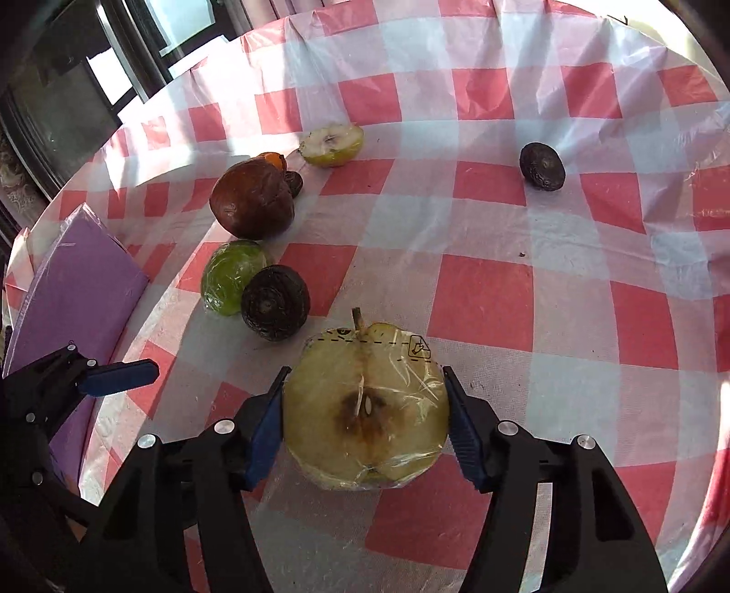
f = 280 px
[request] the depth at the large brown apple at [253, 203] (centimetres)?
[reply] about 16.8 centimetres
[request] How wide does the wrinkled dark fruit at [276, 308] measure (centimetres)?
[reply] about 4.0 centimetres
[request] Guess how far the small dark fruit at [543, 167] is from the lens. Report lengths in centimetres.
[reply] about 16.1 centimetres
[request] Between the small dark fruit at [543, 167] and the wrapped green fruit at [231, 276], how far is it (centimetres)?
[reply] about 23.4 centimetres
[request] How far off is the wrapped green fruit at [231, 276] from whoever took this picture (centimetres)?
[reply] about 16.4 centimetres
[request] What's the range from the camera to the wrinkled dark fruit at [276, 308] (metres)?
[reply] about 0.146 metres
